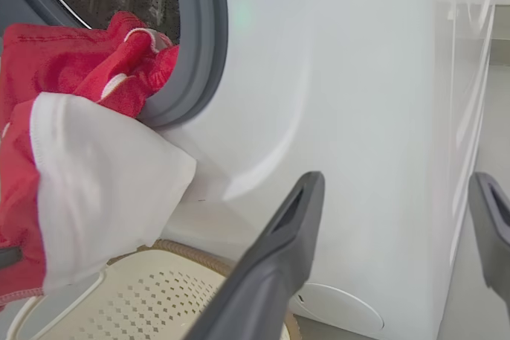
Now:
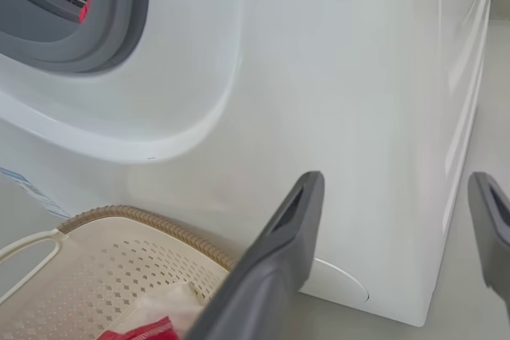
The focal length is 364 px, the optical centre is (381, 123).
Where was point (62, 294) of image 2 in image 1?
[102, 321]
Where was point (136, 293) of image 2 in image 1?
[164, 321]
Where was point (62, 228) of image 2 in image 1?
[109, 260]
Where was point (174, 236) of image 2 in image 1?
[210, 268]
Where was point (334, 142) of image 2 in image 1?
[366, 190]
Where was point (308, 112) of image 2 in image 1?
[348, 167]
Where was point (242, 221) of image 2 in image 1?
hidden
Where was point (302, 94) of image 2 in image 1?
[344, 154]
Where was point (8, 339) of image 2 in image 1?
out of view
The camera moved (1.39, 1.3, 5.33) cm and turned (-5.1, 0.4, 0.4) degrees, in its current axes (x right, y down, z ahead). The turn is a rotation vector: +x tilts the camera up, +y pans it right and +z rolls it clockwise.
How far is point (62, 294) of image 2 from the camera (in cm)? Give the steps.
Same point in image 1: (102, 321)
Lens distortion: too large to triangulate
Estimated depth ≈ 37.4 cm
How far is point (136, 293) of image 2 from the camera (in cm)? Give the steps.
Same point in image 1: (164, 321)
Lens distortion: too large to triangulate
Estimated depth ≈ 43.4 cm
